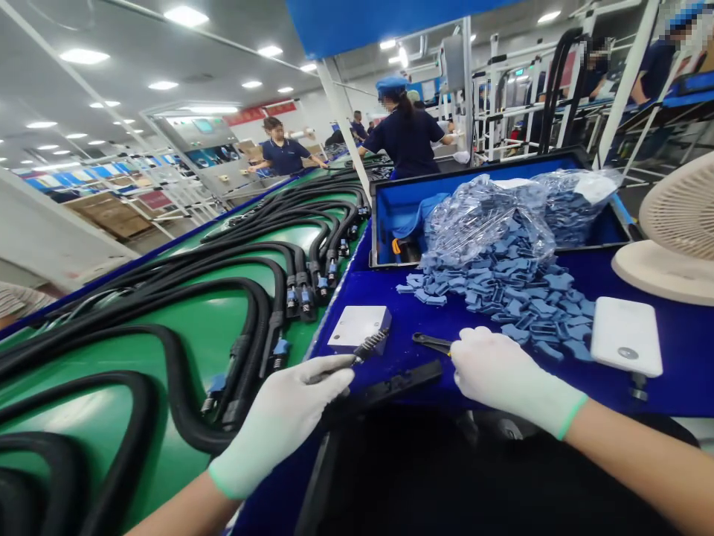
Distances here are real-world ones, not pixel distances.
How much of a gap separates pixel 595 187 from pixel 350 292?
0.65m

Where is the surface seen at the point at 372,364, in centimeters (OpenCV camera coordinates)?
(3.0, 22.5, 41.1)

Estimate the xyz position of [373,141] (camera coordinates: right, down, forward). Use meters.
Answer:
(0.131, -1.234, 1.722)

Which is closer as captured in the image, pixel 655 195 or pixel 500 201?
pixel 655 195

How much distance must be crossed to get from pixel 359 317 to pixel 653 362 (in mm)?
435

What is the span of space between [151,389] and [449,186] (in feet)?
3.54

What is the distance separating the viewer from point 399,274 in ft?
1.92

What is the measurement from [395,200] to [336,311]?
60.2 cm

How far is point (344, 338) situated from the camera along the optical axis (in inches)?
16.69

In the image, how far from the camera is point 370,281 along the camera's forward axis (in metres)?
0.61

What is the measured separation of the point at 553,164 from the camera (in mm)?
619

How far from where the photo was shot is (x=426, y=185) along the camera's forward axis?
0.77 meters

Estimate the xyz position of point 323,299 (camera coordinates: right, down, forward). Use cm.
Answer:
(-8.8, 11.4, 66.7)

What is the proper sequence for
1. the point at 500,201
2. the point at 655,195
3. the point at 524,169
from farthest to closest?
the point at 524,169
the point at 500,201
the point at 655,195

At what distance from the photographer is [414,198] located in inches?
33.48

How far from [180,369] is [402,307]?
1.833 feet

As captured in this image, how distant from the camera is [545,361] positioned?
30.9cm

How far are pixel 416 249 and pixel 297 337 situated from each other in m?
0.49

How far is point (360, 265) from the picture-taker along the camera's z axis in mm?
755

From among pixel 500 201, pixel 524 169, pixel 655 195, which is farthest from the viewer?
pixel 524 169

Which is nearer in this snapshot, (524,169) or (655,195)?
(655,195)

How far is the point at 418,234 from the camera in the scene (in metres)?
0.77
